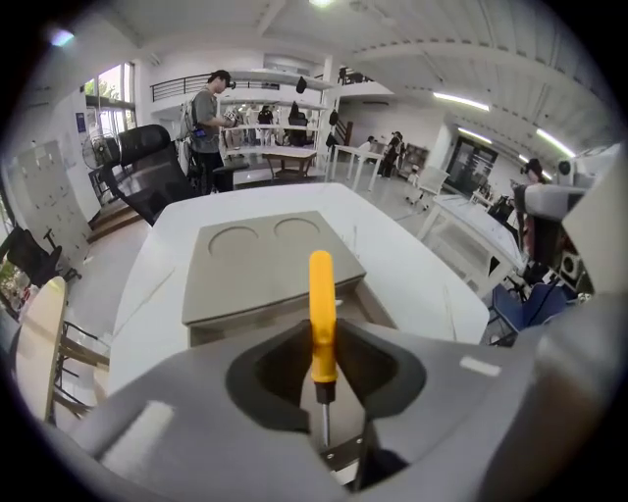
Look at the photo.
how far is point (281, 290) from the screwdriver located at (321, 304) in real life
In m, please. Return JSON. -> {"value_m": 0.079}
how far is point (230, 276) from point (409, 338) in real life
In m, please. Return JSON. -> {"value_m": 0.194}
how far is point (336, 242) from point (183, 253) in real life
In m, please. Return JSON. -> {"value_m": 0.307}
how far is point (452, 243) from point (335, 276) in real life
In m, please. Return JSON. -> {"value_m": 1.009}
